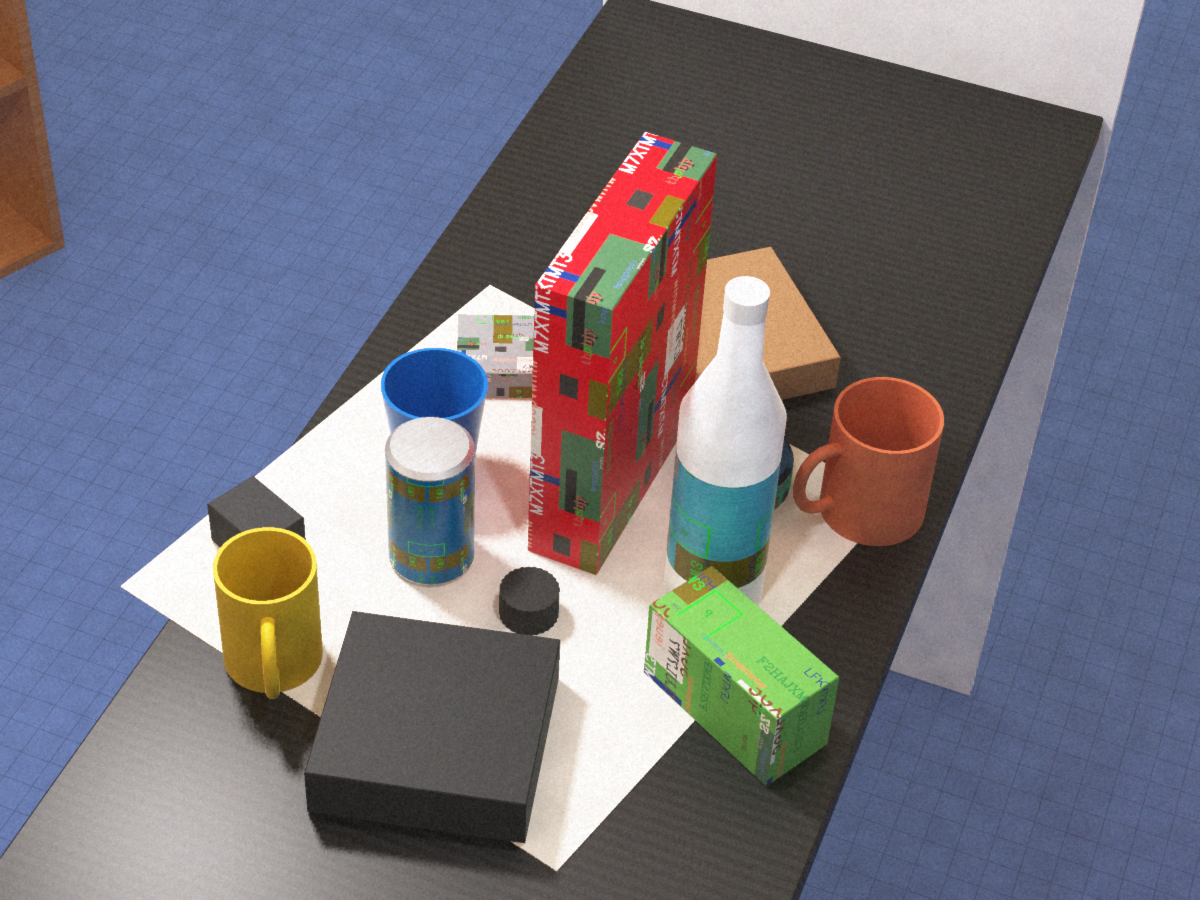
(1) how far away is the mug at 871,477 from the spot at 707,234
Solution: Looks like 0.2 metres.
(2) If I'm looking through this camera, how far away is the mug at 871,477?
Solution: The camera is 1.7 metres from the mug at 871,477.
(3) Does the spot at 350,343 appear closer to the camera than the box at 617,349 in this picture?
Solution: nope
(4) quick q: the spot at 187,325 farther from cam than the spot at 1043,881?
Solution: yep
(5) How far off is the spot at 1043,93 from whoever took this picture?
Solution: 2.2 metres or so.
